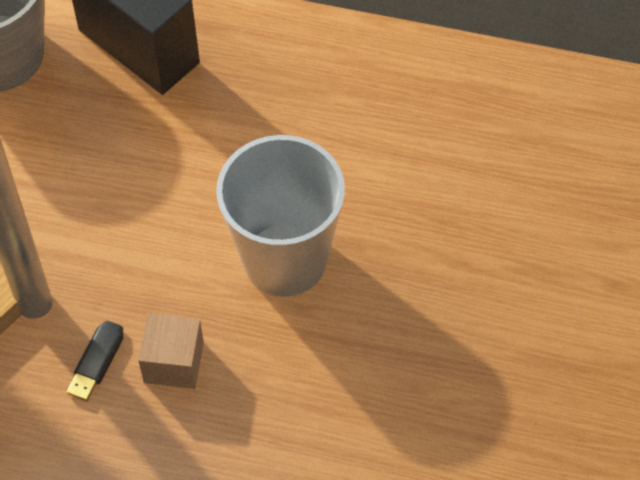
What depth would a depth sensor at the camera report for the cup at pixel (281, 207)? Answer in a sentence.

Relative to the camera, the cup at pixel (281, 207) sits at a depth of 97.9cm.

Is the plug at pixel (96, 360) less than 120cm away from where the picture was taken? Yes or no?

yes

What's the distance to the cube at pixel (171, 350) from the camera position? Answer in a sentence.

The distance from the camera to the cube at pixel (171, 350) is 92.4cm.

How much is the distance from the point at (633, 202) to the cup at pixel (281, 207)? Answer in a sentence.

A string stretched from the point at (633, 202) to the cup at pixel (281, 207) would measure 20.7cm.

Find the distance between the plug at pixel (96, 360) and the cube at pixel (171, 350). Answer in a sentence.

Taking depth into account, the plug at pixel (96, 360) and the cube at pixel (171, 350) are 4.9cm apart.

Say whether the point at (103, 323) is located less than 200cm from the camera that shot this. Yes or no?

yes

From this vantage point, how far off is the point at (314, 347)? Answer in a sentence.

The camera's distance to the point at (314, 347) comes out to 95.6cm.

